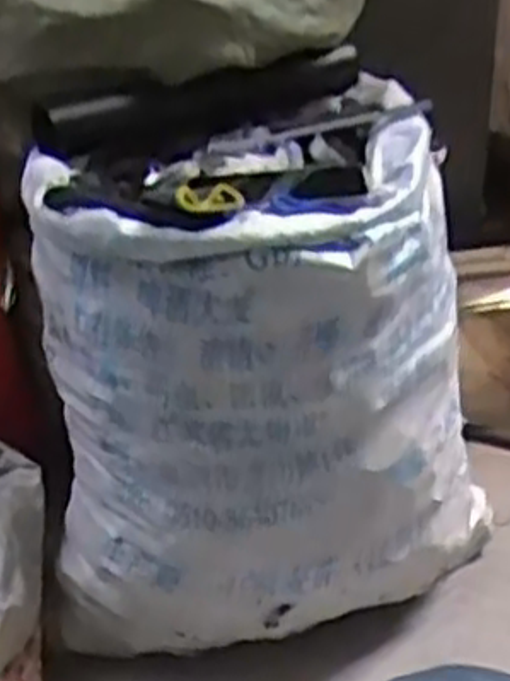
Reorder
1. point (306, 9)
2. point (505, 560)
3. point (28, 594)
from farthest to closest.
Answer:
point (505, 560), point (306, 9), point (28, 594)

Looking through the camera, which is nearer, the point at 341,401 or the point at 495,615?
the point at 341,401

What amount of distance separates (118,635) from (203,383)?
0.335 m

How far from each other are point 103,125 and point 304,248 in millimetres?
291

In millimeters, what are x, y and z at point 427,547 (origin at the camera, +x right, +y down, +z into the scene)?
(179, 213, 1113)

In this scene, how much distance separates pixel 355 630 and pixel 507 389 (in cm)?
52.3

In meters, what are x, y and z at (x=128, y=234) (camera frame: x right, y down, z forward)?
(-0.102, -0.084, 0.892)

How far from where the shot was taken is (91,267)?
37.26 inches

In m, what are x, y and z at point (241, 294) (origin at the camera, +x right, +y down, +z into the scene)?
(-0.011, -0.037, 0.904)

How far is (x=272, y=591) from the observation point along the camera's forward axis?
3.498 feet

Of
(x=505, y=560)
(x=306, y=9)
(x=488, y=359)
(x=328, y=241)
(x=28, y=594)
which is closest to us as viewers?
(x=328, y=241)

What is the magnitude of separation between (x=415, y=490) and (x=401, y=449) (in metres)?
0.053

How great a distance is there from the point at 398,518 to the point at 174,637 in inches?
10.22

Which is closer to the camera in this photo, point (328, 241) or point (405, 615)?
point (328, 241)

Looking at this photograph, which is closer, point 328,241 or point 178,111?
point 328,241

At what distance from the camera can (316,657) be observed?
1.161 meters

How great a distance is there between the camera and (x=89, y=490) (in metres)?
1.064

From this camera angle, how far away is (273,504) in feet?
3.305

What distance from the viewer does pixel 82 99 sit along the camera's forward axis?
3.532 ft

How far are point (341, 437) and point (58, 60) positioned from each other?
1.489 ft

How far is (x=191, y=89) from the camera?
1.101 m

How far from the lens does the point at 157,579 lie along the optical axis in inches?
40.89

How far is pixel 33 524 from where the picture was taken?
109.4 centimetres
